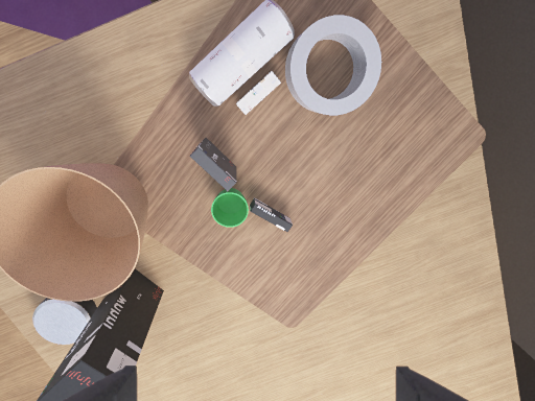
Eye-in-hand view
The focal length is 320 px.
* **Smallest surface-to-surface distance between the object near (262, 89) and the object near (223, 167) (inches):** 2.4 inches
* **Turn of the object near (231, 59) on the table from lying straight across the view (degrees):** 40 deg
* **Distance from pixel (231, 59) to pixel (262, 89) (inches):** 2.5 inches
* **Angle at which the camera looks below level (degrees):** 71 deg
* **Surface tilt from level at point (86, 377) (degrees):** 0 deg
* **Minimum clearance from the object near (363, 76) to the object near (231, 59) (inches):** 0.2 inches
